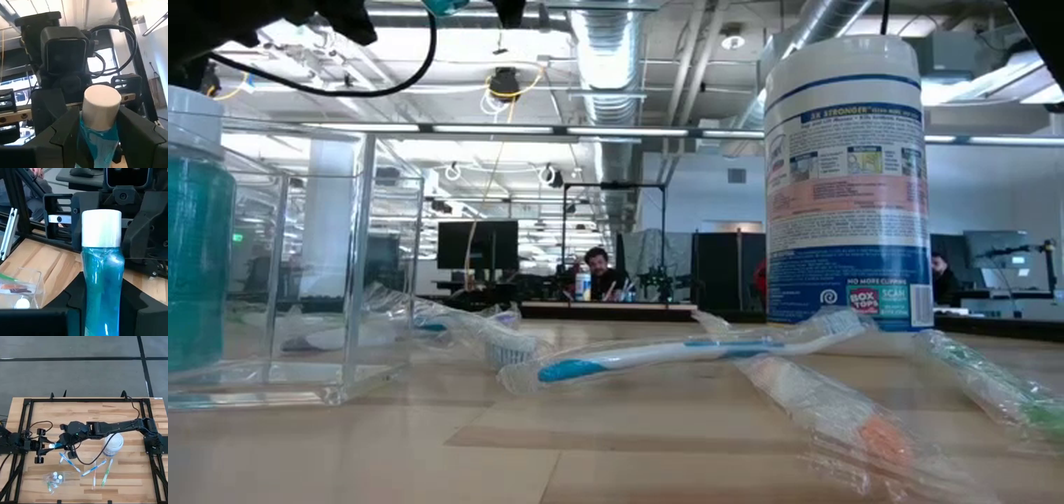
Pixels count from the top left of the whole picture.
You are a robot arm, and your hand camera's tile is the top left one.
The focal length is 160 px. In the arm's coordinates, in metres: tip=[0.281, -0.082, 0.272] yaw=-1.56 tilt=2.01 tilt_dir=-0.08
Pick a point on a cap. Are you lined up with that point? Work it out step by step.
Cap: pixel (101, 107)
Going straight down, the gripper lands at: (107, 150)
Gap right in the image ~ 0.000 m
Gap up in the image ~ -0.023 m (as if seen from straight overhead; perspective puts the point's pixel above the landing spot)
Image right, in the arm's axes = (cos(yaw), sin(yaw)) = (cos(-1.56), sin(-1.56)) = (0.011, -1.000)
Image up, in the arm's axes = (-sin(yaw), cos(yaw)) = (1.000, 0.011)
Move = gap right * image right + gap up * image up = 0.000 * (0.011, -1.000) + (-0.023) * (1.000, 0.011) = (-0.023, 0.000) m
Goal = tip + move = (0.281, -0.082) + (-0.023, 0.000) = (0.258, -0.082) m
Length of the move = sqrt((-0.023)**2 + 0.000**2) = 0.023 m
Lined up (within 0.02 m)? 0.023 >= 0.02, so no
